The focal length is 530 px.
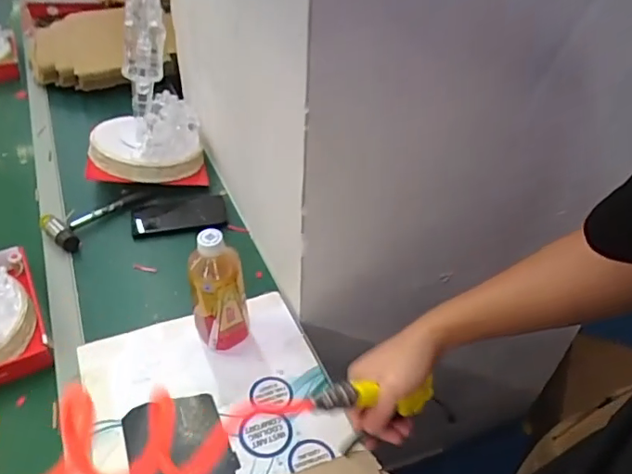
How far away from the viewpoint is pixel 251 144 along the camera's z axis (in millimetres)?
751

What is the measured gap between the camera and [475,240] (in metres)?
0.88

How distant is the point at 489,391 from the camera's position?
1.13m

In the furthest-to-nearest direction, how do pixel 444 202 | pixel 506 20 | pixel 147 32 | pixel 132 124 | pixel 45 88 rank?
pixel 45 88
pixel 132 124
pixel 147 32
pixel 444 202
pixel 506 20

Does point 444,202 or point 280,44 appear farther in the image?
point 444,202

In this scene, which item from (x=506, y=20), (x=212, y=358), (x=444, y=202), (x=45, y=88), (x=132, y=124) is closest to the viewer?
(x=506, y=20)

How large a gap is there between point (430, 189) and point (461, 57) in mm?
205

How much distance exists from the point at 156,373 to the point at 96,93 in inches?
33.36

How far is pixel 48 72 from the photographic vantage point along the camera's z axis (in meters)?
1.28

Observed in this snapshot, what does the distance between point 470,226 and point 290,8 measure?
1.653 feet

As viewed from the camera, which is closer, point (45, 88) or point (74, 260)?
point (74, 260)

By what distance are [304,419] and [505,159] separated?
1.485 feet

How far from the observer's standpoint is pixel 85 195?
94.4 centimetres

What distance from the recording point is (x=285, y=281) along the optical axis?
30.27 inches

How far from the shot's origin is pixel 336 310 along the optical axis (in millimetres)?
777

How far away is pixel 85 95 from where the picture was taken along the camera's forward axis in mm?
1267

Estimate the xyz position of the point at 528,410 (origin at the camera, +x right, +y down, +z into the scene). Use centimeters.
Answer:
(51.5, 42.9, 132.6)

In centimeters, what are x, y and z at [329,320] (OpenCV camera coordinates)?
(1.8, 12.6, 78.8)

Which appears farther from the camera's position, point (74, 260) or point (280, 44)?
point (74, 260)

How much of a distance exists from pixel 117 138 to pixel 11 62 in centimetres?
66.1

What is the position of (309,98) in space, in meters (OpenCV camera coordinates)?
(-0.009, -0.135, 0.542)

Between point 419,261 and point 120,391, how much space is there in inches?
18.16

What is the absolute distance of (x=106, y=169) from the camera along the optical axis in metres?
0.94
